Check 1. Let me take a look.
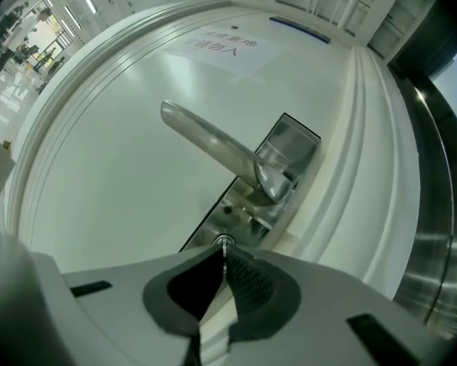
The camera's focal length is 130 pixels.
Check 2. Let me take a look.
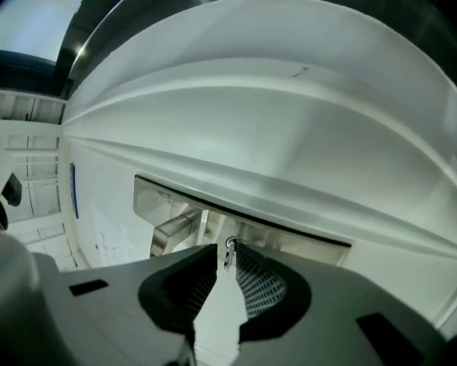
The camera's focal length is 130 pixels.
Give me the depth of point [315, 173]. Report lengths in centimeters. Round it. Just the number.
8
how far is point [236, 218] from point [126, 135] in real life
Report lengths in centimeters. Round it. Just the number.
18
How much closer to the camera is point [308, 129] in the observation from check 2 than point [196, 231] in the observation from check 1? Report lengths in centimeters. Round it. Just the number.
6
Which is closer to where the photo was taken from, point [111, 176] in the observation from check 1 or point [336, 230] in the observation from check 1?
point [336, 230] in the observation from check 1
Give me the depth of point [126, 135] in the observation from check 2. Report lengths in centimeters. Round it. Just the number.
14
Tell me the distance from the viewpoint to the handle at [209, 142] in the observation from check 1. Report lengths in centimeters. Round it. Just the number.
10
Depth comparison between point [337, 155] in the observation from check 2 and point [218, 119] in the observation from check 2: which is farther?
point [218, 119] in the observation from check 2
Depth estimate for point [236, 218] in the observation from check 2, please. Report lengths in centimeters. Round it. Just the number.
14
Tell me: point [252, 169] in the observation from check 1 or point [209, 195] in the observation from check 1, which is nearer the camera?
point [252, 169] in the observation from check 1
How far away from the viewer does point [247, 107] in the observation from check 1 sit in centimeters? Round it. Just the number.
18
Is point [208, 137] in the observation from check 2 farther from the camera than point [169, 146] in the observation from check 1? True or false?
false
